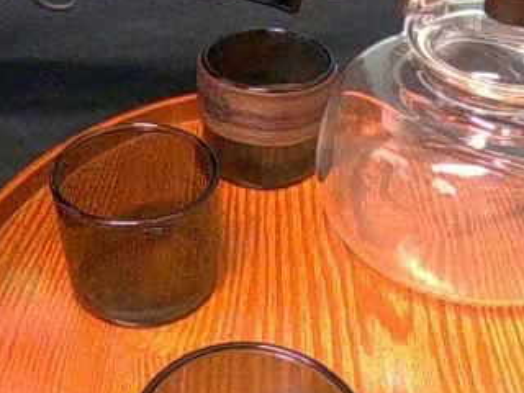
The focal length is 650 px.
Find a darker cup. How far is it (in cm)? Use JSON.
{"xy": [267, 108], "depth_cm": 30.5}
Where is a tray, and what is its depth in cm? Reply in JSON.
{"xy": [518, 390], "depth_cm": 24.7}
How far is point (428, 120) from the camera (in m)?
0.253
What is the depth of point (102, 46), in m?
0.469
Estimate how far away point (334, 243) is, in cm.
30.9
